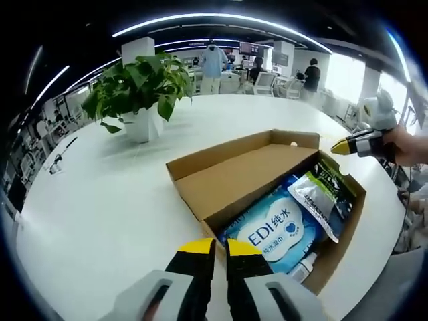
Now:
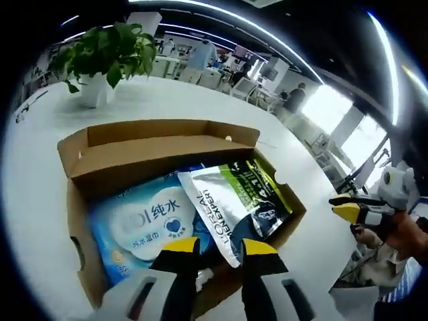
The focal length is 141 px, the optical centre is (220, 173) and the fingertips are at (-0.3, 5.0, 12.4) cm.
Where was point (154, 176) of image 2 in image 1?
[263, 195]
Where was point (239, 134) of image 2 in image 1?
[302, 139]
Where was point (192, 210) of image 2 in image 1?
[299, 213]
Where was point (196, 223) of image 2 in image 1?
[303, 221]
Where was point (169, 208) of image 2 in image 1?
[284, 216]
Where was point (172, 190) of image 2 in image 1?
[281, 202]
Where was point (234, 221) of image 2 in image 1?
[328, 212]
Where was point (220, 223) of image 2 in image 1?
[321, 216]
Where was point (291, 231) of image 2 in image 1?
[361, 210]
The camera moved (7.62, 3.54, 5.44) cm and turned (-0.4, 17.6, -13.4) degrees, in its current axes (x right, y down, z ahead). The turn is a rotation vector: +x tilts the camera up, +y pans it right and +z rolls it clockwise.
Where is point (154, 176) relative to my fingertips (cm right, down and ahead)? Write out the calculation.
Match in image 1: (263, 195)
Lens distortion: too large to triangulate
Depth ≈ 16.5 cm
Right of the camera ≈ -8.4 cm
Down from the camera ≈ 0.4 cm
Offset = (right, down, depth) - fingertips = (-8.4, 0.4, 16.5) - (-0.3, 5.0, 12.4) = (-8.1, -4.6, 4.1) cm
Between the fingers? no
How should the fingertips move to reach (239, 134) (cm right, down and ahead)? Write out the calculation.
Match in image 1: (302, 139)
Lens distortion: noticeable, but triangulation still works here
Corrected for the turn = (302, 139) rotated by (0.4, -17.6, 13.4) degrees = (257, 155)
Parallax in y = 155 - 134 = 21 px
Pixels from centre = 155 - 173 = -18 px
Depth = (focal length × move down - pixels from centre × move ahead) / parallax = (141 × 3.54 - (-18) × 5.44) / 21 = (499.14 - (-97.92)) / 21 = 597.06 / 21 = 28.4 cm
Right of the camera ≈ 4.0 cm
Down from the camera ≈ -8.3 cm
Offset = (right, down, depth) - fingertips = (4.0, -8.3, 28.4) - (-0.3, 5.0, 12.4) = (4.3, -13.3, 16.0) cm
Between the fingers? no
